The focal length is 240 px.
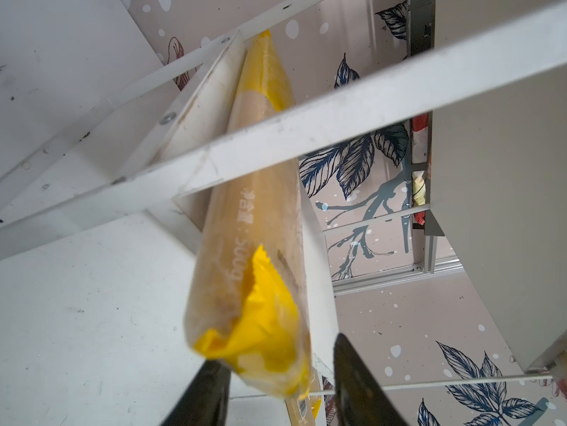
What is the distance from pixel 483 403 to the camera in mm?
631

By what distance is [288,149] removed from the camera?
0.205ft

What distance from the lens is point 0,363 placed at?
0.468 ft

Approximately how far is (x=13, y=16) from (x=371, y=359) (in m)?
0.977

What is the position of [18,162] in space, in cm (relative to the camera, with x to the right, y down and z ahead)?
(-19.3, -3.5, 17.1)

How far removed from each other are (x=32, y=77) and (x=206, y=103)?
0.191 meters

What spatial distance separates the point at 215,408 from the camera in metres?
0.074

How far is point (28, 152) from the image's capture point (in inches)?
7.02

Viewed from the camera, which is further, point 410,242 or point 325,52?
point 410,242

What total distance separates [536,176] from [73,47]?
394 millimetres

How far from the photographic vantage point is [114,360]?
202mm

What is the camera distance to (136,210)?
3.09 inches

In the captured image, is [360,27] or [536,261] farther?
[360,27]

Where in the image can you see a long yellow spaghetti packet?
(255, 220)

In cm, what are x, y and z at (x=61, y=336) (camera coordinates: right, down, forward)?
(-16.0, 8.3, 17.2)

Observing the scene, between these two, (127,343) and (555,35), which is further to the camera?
(127,343)

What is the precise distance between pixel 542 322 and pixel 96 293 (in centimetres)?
34.5

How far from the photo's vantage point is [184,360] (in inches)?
10.62
